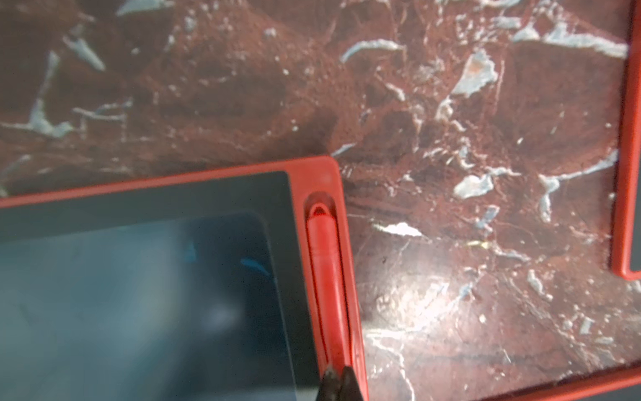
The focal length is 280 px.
### Depth of the spot at pixel 78,281 from the viewer? No need to be exact. Tell me briefly.
That's 90 millimetres.

### Depth of the spot at pixel 519,316 from the viewer? No need to be exact. Tell me briefly.
99 millimetres from the camera.

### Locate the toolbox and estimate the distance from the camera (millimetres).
I don't see the toolbox anywhere in the frame.

